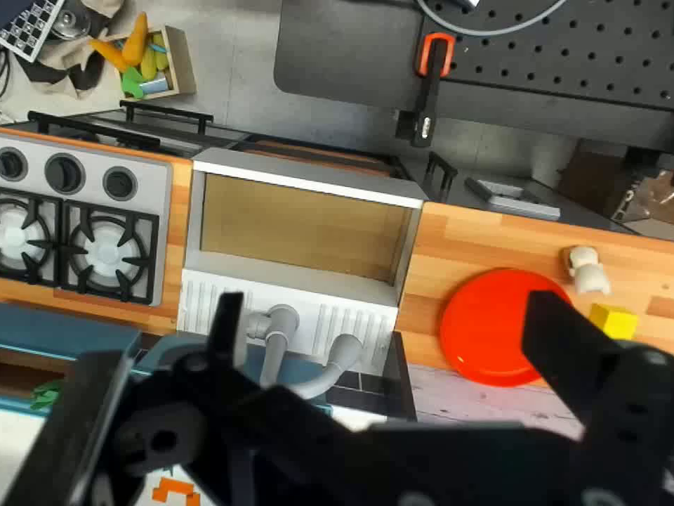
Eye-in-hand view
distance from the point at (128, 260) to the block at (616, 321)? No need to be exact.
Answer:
0.70 m
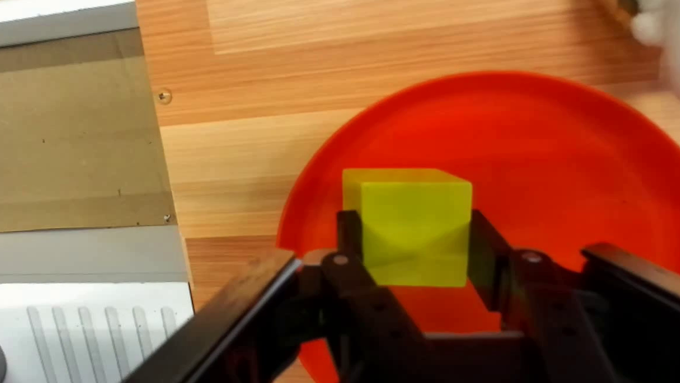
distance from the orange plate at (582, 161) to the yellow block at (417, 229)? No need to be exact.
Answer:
0.08 m
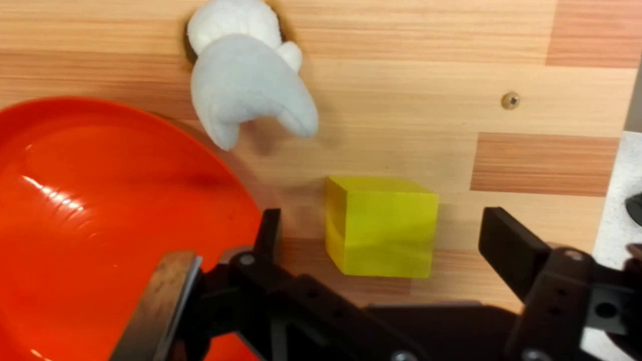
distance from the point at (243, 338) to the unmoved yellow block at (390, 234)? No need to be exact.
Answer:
0.08 m
